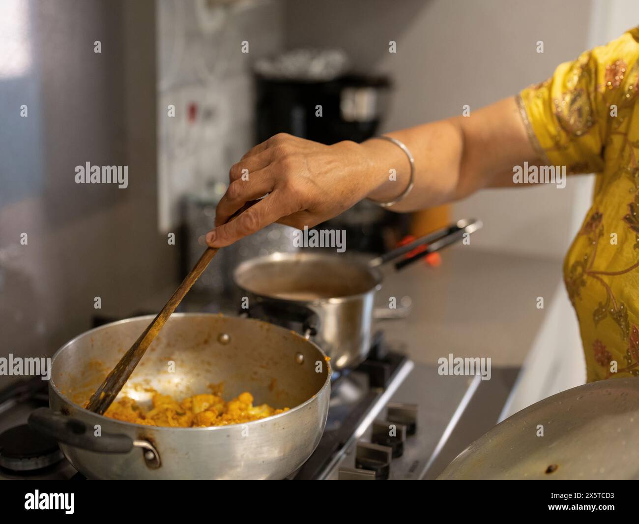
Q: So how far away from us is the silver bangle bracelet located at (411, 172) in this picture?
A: Around 48.6 inches
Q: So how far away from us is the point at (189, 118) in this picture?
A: Around 66.0 inches
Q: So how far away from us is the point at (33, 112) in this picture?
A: Around 51.6 inches
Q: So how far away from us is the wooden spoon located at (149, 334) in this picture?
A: Around 41.1 inches
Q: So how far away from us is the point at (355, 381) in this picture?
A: Around 54.0 inches
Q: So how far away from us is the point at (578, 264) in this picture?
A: Around 47.2 inches
